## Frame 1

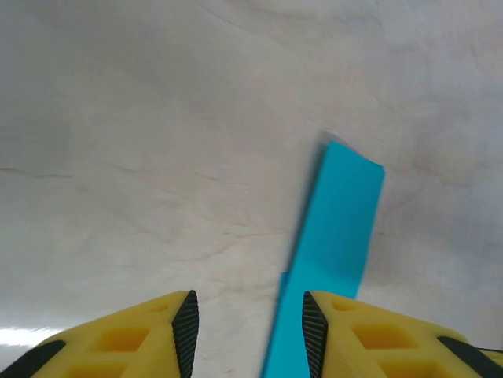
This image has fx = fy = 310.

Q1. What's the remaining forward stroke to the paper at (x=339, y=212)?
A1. 5.5 inches from the fingertips.

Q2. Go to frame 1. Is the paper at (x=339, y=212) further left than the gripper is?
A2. No

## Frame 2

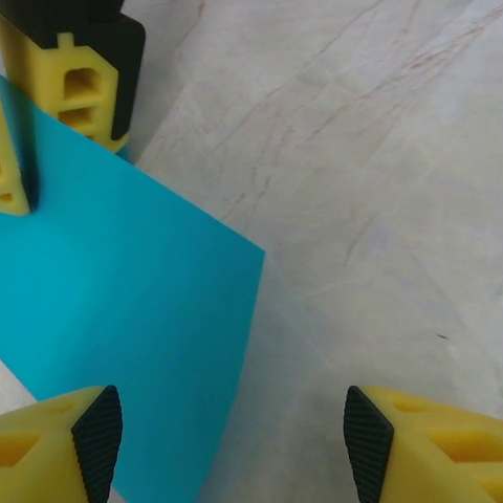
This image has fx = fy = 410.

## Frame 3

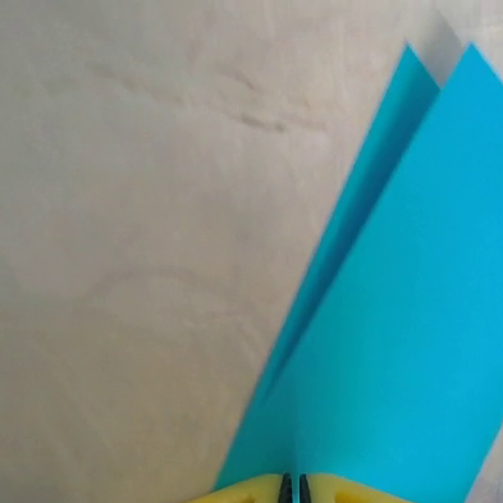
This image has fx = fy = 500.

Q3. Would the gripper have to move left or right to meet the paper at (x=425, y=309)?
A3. Right, no doubt.

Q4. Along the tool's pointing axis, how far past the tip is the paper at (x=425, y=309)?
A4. Around 1.1 inches forward.

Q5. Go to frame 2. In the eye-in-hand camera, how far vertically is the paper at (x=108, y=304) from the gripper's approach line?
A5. Around 0.1 inches up, I think.

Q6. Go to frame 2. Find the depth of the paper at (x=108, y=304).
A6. Its depth is about 5.0 inches.

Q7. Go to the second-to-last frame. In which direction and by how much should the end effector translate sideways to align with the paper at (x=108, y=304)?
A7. Just about 1.5 inches to the left.

